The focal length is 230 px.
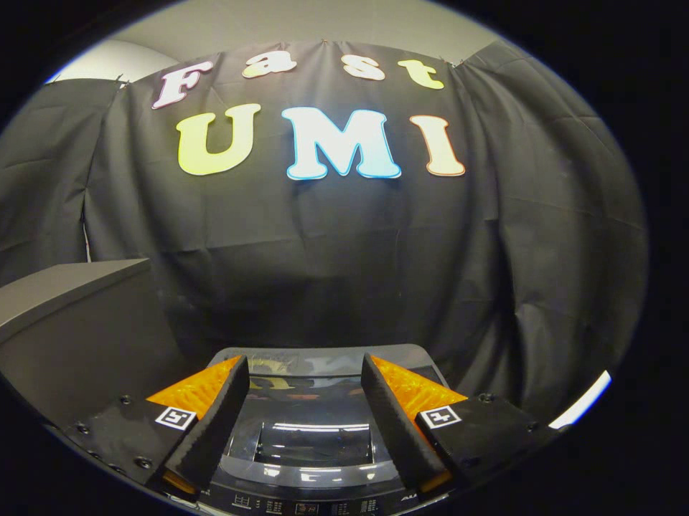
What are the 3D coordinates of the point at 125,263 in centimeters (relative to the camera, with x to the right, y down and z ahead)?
(-30.6, 0.4, 22.4)

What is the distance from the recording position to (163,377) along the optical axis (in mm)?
222

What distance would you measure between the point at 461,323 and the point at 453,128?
0.898 meters

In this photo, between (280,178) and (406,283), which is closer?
(280,178)

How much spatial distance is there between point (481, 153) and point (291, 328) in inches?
40.96

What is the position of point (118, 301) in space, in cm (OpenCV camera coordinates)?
(-26.5, 5.7, 17.8)

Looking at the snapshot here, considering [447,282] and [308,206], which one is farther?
[447,282]

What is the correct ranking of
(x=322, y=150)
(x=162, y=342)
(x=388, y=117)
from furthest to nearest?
(x=388, y=117)
(x=322, y=150)
(x=162, y=342)

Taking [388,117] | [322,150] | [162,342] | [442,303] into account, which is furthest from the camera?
[442,303]

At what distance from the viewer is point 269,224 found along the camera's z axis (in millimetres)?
645

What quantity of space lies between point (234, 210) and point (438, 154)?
0.731 meters

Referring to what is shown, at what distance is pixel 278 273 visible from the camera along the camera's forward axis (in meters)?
0.657

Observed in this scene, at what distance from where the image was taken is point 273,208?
0.642 meters

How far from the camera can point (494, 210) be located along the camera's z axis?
751 mm

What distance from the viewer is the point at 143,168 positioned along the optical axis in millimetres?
559

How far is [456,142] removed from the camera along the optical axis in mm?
734

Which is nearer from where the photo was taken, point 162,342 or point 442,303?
point 162,342

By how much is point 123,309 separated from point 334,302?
0.576 m

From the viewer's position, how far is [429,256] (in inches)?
29.75

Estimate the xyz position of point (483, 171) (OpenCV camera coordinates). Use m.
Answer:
(0.558, -0.387, 0.745)

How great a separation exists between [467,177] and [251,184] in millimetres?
762

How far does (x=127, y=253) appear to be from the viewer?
1.925 ft

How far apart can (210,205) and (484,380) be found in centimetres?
129.6
